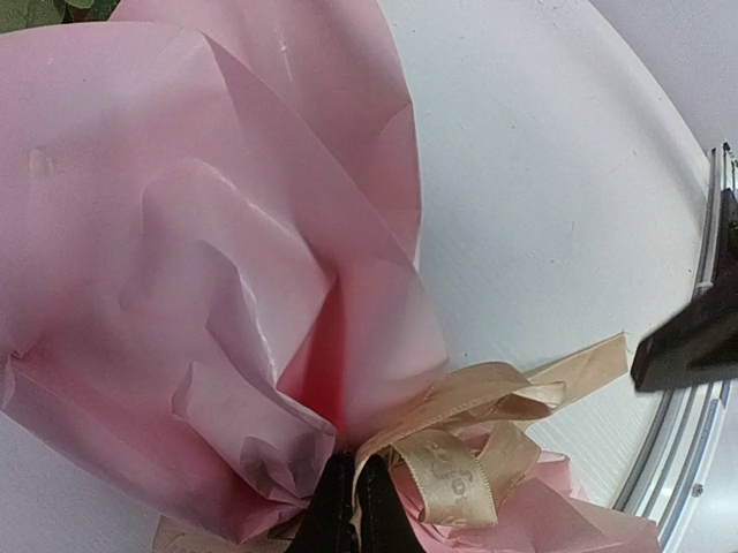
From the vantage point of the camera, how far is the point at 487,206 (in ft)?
0.66

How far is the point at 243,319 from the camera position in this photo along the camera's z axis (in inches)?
3.09

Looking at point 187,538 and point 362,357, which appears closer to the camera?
point 362,357

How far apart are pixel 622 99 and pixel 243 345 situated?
41.0 cm

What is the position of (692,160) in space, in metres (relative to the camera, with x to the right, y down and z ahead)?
(0.405, -0.132, 0.345)

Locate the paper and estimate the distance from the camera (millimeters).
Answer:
(173, 288), 79 millimeters

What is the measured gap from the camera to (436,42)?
22.8cm

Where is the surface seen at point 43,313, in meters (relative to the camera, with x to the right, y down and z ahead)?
(-0.069, 0.010, 0.066)

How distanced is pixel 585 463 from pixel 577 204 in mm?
162

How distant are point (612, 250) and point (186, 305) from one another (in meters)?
0.26

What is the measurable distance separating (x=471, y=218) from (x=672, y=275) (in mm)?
218

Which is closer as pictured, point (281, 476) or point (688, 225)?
point (281, 476)

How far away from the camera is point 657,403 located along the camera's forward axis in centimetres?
21.6

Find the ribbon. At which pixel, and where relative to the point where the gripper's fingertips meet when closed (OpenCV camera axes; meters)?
(444, 472), offset (0.020, -0.002, -0.008)

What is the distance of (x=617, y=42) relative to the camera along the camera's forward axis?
35.8 cm

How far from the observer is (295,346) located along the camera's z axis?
84mm

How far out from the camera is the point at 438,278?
179mm

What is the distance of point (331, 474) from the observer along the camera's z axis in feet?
0.26

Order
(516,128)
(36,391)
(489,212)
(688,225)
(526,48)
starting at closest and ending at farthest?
1. (36,391)
2. (489,212)
3. (516,128)
4. (526,48)
5. (688,225)
